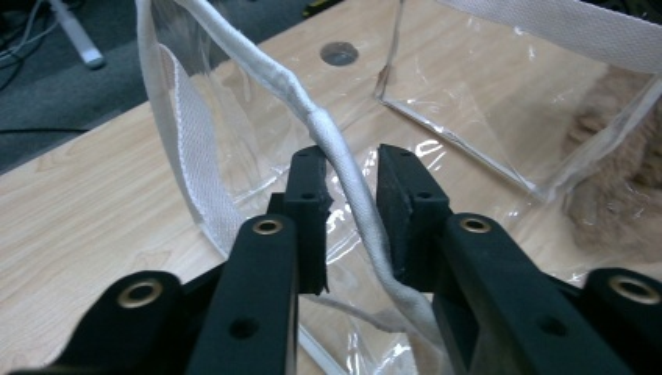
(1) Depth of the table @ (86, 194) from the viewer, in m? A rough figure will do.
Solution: 0.32
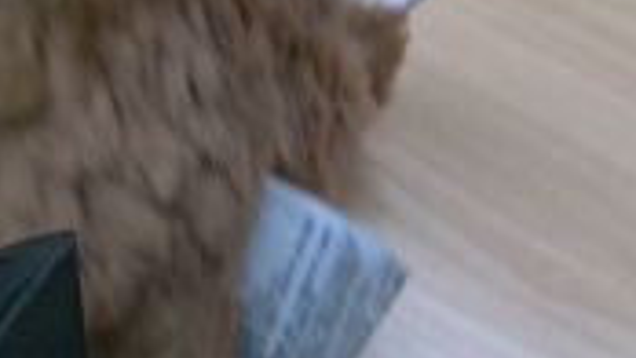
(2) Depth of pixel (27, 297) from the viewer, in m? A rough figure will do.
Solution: 0.08
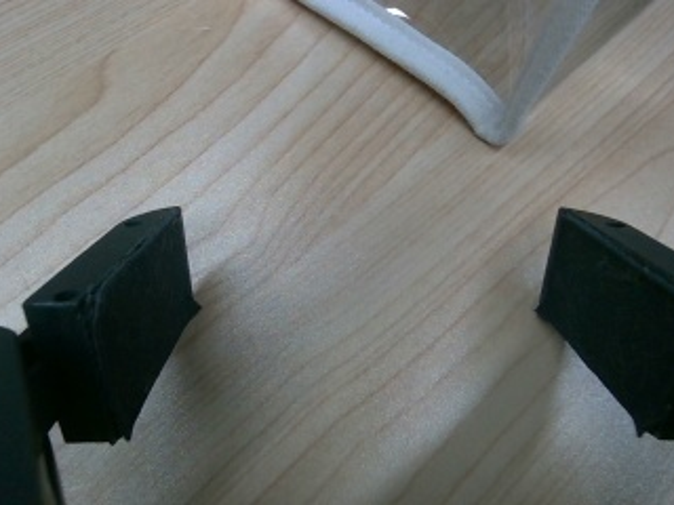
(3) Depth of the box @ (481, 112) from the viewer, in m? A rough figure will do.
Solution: 0.12
